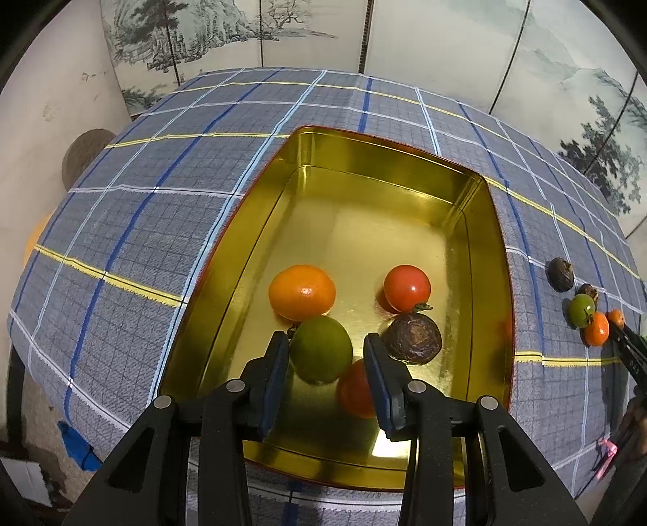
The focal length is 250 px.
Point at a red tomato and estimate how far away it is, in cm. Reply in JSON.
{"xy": [407, 288], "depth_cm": 14.7}
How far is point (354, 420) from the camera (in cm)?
13.1
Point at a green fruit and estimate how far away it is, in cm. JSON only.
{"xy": [322, 355], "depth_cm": 11.7}
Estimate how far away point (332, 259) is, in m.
0.18
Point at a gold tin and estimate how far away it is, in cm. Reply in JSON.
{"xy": [404, 166], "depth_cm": 20.2}
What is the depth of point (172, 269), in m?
0.17
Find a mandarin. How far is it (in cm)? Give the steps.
Pixel: (302, 292)
Opposite edges: (269, 303), (332, 281)
Apparent size = sqrt((332 - 269)^2 + (303 - 281)^2) = 67 px
Real size ≈ 3.9 cm
Distance = focal length * real size / apparent size = 250 * 3.9 / 67 = 14.6 cm
